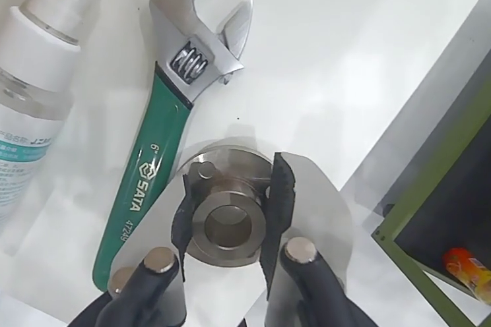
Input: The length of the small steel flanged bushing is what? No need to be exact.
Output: 0.05 metres
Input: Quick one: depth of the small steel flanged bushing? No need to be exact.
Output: 0.12 metres
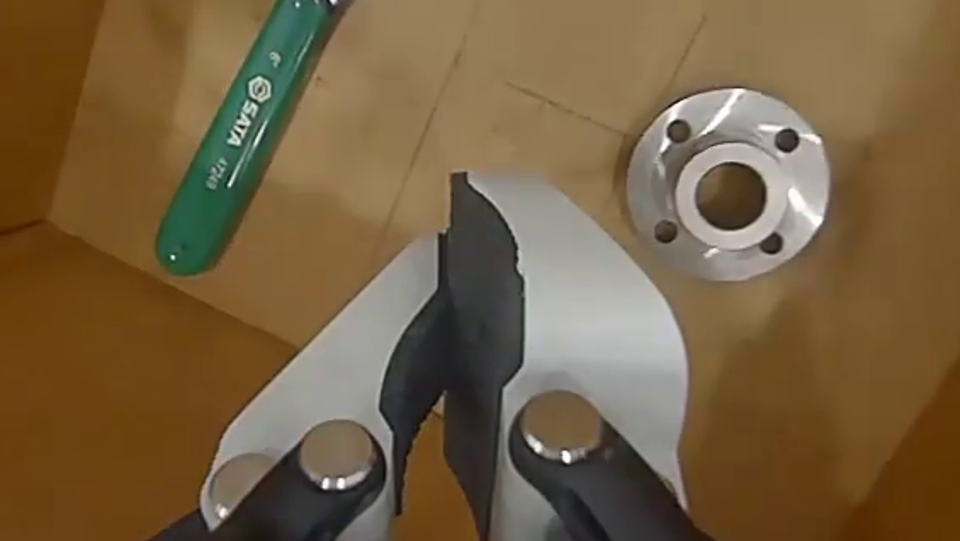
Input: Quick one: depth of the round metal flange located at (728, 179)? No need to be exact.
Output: 0.23 metres
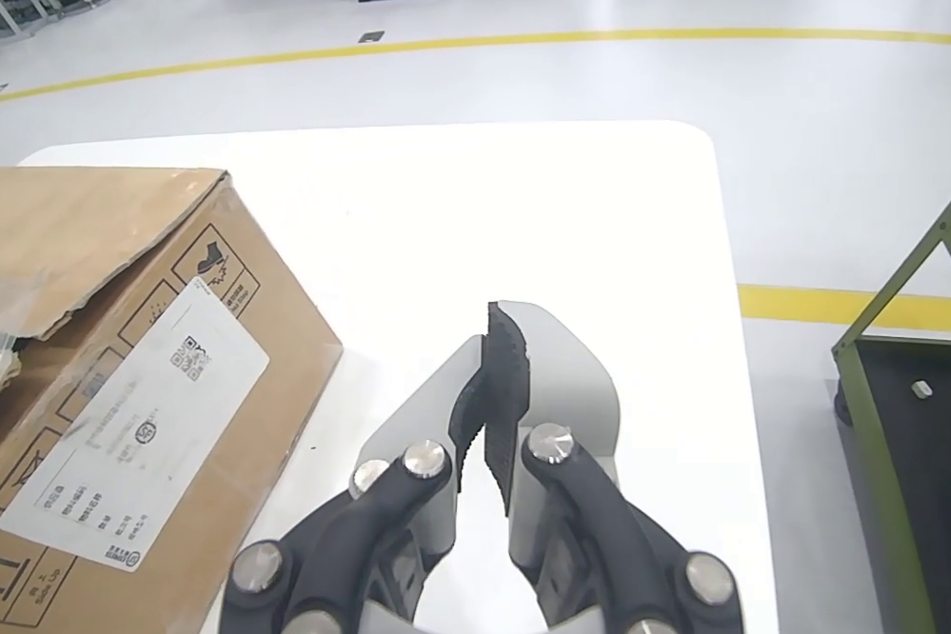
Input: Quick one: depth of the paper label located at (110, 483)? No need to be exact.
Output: 0.20 metres
